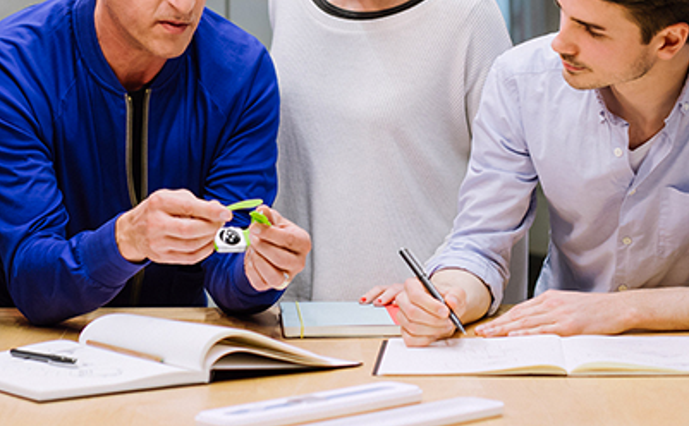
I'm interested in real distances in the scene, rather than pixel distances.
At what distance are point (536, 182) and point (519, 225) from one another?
0.40 feet

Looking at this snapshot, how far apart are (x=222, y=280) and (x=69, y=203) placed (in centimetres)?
35

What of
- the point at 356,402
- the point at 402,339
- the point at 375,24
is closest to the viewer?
the point at 356,402

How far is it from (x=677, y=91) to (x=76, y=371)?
1222 millimetres

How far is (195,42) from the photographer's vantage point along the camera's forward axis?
2.33 metres

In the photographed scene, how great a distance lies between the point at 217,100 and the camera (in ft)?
7.51

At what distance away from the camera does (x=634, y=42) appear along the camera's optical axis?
217 cm

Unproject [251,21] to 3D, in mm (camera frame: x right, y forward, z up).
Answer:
(-356, 4628, 737)

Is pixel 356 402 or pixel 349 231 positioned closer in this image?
pixel 356 402

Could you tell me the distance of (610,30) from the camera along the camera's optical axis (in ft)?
7.08

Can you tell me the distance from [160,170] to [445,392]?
32.1 inches

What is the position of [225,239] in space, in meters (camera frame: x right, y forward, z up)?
(-0.19, 1.94, -0.04)

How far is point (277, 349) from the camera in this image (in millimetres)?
1802

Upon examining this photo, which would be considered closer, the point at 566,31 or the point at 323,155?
the point at 566,31

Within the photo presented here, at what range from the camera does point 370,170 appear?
2.57 m

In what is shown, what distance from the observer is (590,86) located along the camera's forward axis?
220 cm

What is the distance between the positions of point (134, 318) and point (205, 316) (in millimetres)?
297

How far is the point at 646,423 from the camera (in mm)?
1605

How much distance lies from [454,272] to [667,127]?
1.54 ft

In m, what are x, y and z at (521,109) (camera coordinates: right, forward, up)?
(0.33, 2.33, 0.20)

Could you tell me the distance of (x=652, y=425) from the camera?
62.9 inches

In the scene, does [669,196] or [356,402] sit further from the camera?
[669,196]

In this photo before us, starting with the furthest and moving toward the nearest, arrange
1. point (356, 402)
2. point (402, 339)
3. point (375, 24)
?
point (375, 24)
point (402, 339)
point (356, 402)
